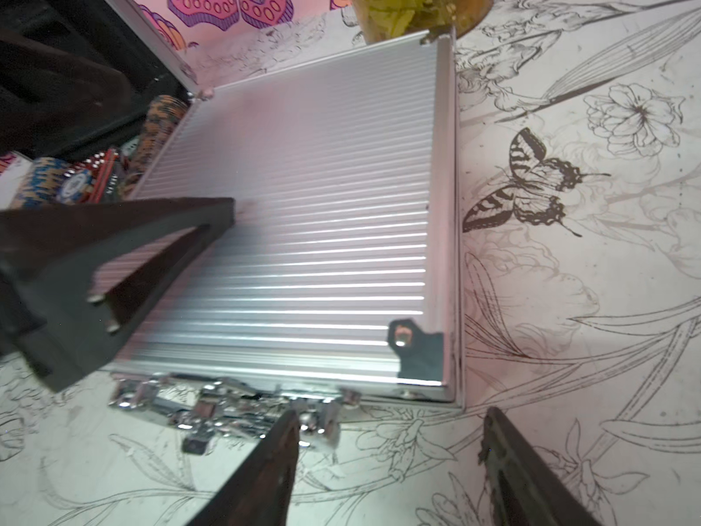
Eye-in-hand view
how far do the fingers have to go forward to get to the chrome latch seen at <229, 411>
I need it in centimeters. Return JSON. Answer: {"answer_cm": 2.0}
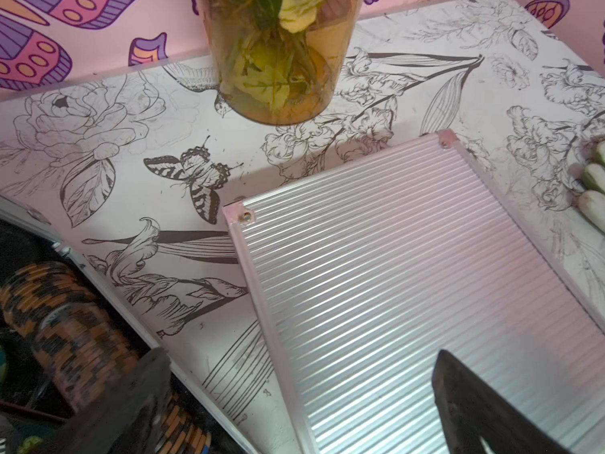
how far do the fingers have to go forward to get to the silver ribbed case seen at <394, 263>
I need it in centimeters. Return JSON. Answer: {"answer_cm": 8.5}
